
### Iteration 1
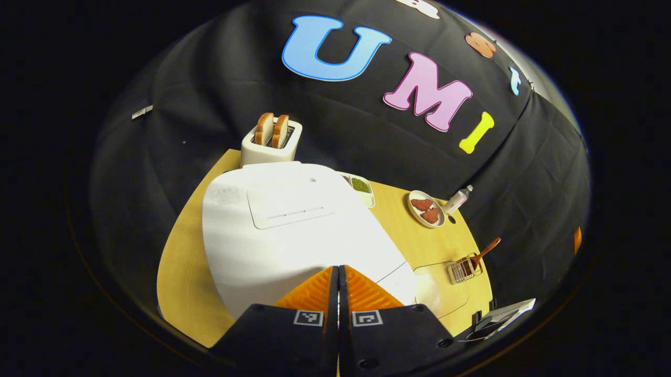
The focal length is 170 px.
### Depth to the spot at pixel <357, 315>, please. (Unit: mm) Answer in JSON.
{"value_mm": 63}


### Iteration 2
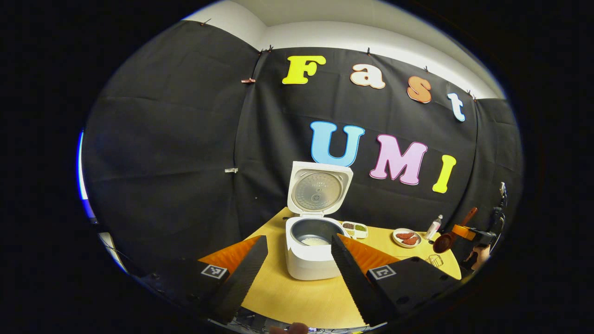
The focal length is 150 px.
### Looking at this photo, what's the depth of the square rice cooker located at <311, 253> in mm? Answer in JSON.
{"value_mm": 357}


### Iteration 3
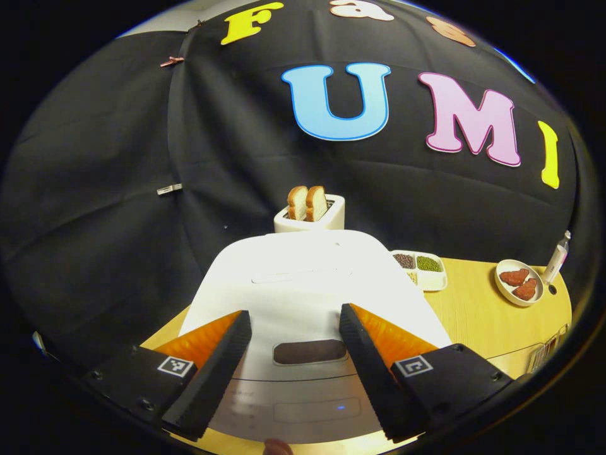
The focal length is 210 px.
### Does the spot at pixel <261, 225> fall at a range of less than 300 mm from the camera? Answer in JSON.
{"value": false}


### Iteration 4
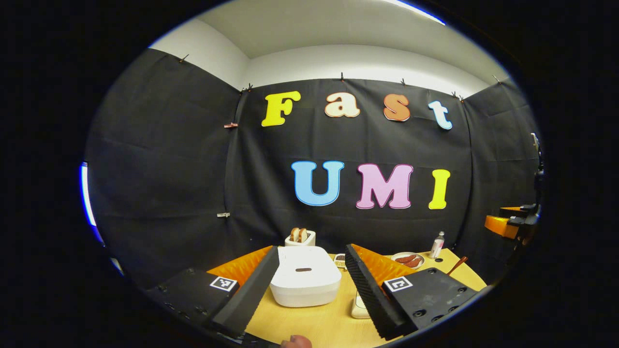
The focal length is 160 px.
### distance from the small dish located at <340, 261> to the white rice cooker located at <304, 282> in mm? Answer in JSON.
{"value_mm": 473}

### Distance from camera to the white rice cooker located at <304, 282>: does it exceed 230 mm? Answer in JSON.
{"value": true}

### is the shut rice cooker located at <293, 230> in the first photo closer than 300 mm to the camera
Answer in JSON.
{"value": true}

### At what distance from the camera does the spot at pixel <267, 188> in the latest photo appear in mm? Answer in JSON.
{"value_mm": 976}

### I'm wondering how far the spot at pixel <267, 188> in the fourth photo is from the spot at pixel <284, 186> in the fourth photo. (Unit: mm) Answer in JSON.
{"value_mm": 112}

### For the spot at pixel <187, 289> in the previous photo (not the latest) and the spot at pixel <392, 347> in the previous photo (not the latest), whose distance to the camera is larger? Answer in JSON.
{"value": "spot at pixel <187, 289> in the previous photo (not the latest)"}

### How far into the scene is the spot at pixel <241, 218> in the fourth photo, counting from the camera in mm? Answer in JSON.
{"value_mm": 1011}

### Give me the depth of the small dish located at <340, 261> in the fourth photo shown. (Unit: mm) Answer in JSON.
{"value_mm": 740}

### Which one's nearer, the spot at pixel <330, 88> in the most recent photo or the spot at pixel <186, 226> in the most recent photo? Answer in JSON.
{"value": "spot at pixel <186, 226> in the most recent photo"}

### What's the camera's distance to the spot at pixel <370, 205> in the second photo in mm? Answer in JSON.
{"value_mm": 850}

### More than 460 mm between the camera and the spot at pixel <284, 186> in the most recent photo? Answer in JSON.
{"value": true}

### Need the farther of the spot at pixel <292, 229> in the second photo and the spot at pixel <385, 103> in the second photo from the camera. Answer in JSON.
{"value": "spot at pixel <385, 103> in the second photo"}

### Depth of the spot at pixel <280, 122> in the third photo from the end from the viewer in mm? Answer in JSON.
{"value_mm": 905}

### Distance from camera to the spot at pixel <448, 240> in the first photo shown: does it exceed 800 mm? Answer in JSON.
{"value": false}

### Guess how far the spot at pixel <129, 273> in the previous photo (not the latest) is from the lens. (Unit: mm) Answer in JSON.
{"value_mm": 528}

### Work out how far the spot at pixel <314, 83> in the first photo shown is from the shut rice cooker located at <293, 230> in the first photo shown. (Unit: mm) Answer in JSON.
{"value_mm": 491}

